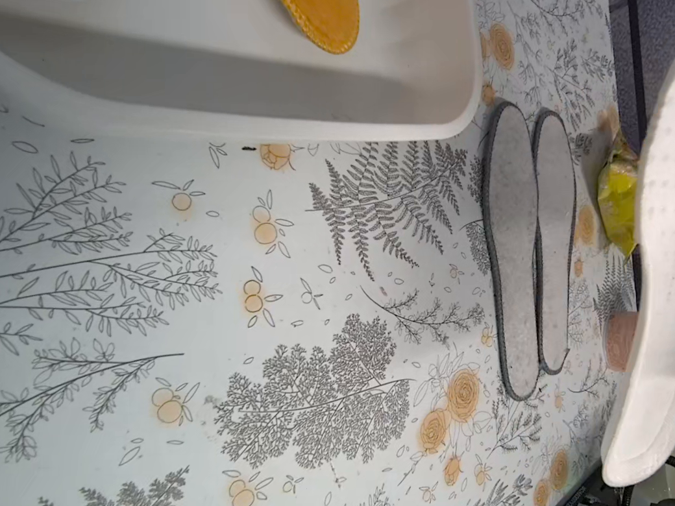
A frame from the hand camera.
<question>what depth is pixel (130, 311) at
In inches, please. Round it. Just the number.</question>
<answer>9</answer>
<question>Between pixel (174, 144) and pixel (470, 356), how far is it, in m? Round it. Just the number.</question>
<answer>0.25</answer>
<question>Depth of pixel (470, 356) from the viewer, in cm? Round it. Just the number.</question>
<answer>35</answer>
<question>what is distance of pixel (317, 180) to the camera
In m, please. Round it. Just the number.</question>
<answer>0.28</answer>
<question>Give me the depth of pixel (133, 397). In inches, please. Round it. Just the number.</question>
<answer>9</answer>
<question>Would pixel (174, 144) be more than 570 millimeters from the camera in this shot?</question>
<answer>no</answer>
